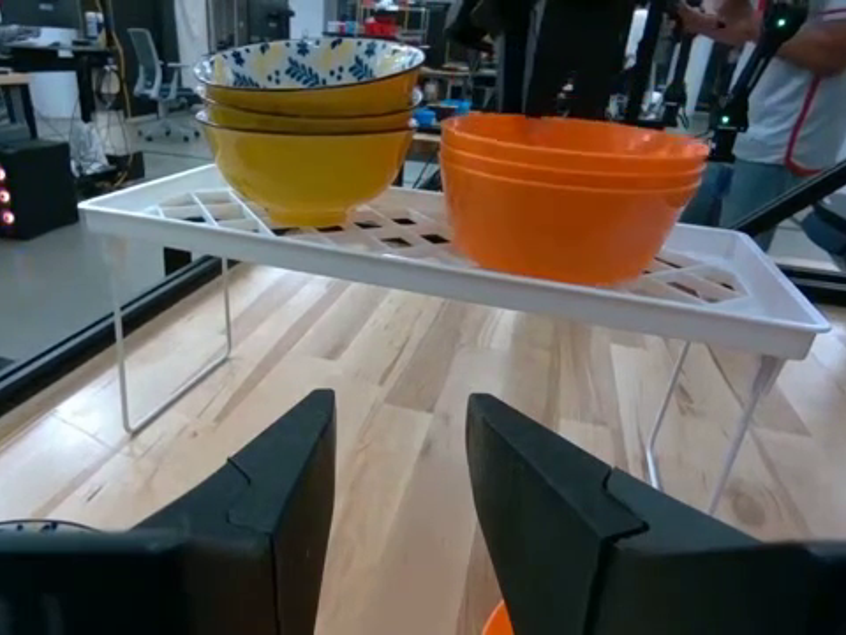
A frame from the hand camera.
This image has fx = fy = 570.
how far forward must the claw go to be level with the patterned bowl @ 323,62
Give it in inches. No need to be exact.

Approximately 10 in

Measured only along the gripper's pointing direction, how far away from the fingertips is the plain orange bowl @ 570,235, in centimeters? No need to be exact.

Approximately 14 cm

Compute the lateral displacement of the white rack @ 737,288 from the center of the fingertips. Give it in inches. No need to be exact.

Right by 7 in

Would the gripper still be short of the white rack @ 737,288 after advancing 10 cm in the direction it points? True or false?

True

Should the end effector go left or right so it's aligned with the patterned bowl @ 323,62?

Left

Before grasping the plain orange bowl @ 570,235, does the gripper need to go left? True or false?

False

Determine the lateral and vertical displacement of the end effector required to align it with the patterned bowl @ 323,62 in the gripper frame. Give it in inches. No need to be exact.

Left by 1 in, up by 3 in

